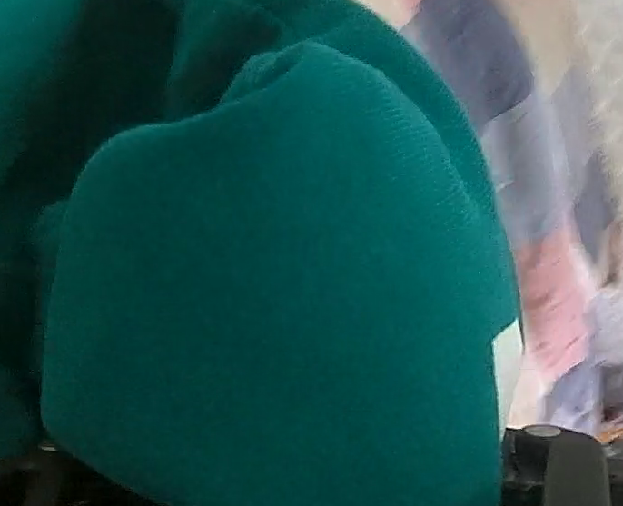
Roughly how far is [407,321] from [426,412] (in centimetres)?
1.2

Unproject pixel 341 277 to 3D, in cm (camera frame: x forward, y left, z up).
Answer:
(8.3, -0.4, -0.3)

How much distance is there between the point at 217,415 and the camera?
0.09 m

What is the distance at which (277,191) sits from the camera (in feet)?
0.27

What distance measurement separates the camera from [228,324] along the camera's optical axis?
3.32 inches

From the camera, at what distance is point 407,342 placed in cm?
8.4

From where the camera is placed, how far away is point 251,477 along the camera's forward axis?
0.277 feet

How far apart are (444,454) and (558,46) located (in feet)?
2.44

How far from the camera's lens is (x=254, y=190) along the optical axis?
8.2cm

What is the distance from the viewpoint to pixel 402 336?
84 millimetres

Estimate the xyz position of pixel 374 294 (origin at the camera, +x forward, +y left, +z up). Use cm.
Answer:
(8.3, -0.8, -0.5)

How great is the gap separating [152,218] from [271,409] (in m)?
0.03

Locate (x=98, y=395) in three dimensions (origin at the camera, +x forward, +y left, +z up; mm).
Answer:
(88, 29, -19)

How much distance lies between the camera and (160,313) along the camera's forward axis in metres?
0.09

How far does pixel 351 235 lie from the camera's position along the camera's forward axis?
82 millimetres
